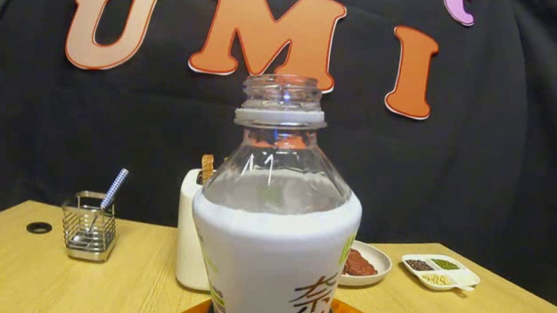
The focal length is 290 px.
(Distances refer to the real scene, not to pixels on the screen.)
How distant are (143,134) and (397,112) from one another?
24.87 inches

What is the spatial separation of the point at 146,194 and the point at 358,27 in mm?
713

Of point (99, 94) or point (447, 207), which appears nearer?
point (99, 94)

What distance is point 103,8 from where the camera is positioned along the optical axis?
22.22 inches

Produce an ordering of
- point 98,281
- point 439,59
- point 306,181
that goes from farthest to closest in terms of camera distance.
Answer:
1. point 439,59
2. point 98,281
3. point 306,181

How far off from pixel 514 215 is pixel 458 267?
651mm

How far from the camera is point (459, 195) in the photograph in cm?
79.4

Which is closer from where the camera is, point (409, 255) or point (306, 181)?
point (306, 181)

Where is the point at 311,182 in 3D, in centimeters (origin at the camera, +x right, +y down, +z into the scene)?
(1.0, 0.9, 9.1)

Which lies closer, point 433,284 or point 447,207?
point 433,284

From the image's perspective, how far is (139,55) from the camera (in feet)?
1.928

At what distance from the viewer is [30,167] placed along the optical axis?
22.28 inches

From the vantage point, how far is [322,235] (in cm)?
8.1

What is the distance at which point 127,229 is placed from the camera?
1.616ft

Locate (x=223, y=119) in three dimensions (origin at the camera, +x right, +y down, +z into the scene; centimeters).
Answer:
(-12.0, -9.3, 62.9)

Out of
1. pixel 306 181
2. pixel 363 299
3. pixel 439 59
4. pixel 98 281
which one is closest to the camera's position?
pixel 306 181

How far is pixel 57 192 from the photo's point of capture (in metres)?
0.588

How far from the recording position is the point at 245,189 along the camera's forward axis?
0.088 m

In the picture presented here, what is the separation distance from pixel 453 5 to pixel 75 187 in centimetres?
135.6

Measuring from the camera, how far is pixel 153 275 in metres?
0.348

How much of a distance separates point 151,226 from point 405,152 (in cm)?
65.1

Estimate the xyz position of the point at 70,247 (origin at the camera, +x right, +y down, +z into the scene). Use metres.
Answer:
(-0.305, 0.146, 0.329)

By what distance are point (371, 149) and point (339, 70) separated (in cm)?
23.4
